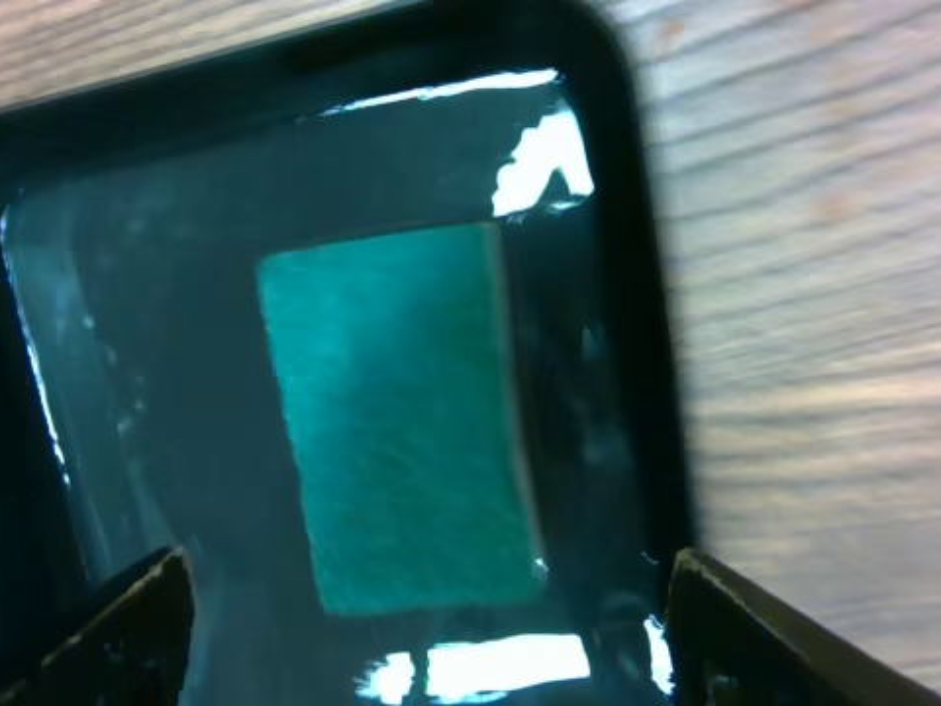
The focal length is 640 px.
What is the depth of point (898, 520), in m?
0.167
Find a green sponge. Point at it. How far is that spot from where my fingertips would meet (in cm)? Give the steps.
Where the fingertips would meet: pixel (426, 583), depth ≈ 9.5 cm
Green sponge: pixel (383, 304), depth ≈ 14.6 cm
Forward = object depth − fingertip depth = 14.6 − 9.5 = 5.1 cm
Right of the fingertips ≈ -1.0 cm
Down from the fingertips ≈ -4.5 cm
Total distance = √(forward² + right² + down²) = √(5.1² + (-1.0)² + (-4.5)²) = 6.9 cm
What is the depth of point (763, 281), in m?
0.163
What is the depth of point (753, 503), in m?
0.172
